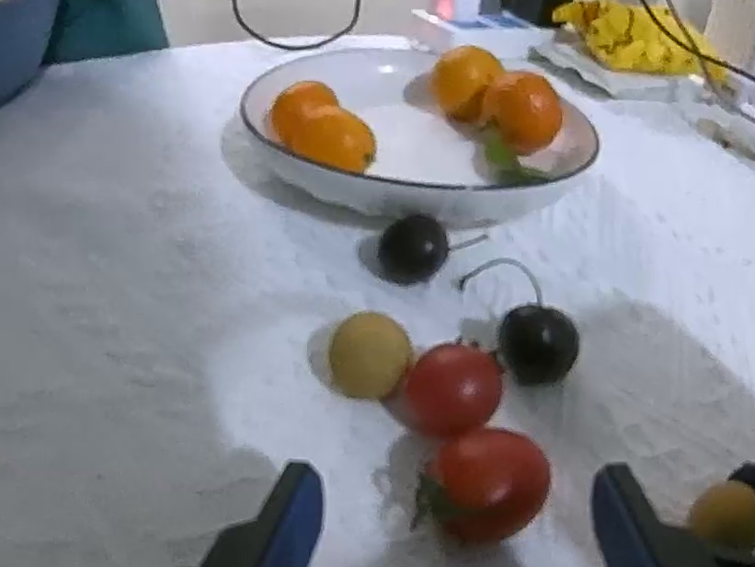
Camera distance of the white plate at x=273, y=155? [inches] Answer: around 8.3 inches
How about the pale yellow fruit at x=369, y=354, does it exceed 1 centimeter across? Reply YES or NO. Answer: YES
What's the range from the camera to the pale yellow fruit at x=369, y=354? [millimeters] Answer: around 161 millimeters
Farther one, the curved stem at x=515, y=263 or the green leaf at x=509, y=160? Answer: the green leaf
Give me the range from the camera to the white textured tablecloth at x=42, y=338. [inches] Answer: around 6.3 inches
